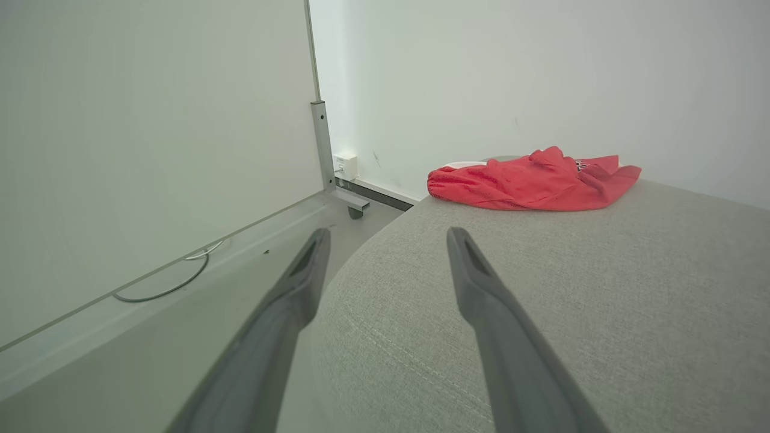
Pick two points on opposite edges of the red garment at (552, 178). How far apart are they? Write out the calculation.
True span ≈ 30.1 cm
Edges: (428, 176), (636, 180)
Apparent span = √((636 - 428)² + (180 - 176)²) = 208 px
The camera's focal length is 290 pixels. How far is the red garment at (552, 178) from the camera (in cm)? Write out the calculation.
Distance from the camera = focal length × true span / apparent span = 290 × 30.1 / 208 = 42.0 cm
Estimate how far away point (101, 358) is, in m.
0.622
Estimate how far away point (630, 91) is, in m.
0.545
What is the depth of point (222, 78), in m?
0.699
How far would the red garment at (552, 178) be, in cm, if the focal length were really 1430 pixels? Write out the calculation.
Distance from the camera = focal length × true span / apparent span = 1430 × 30.1 / 208 = 206.9 cm
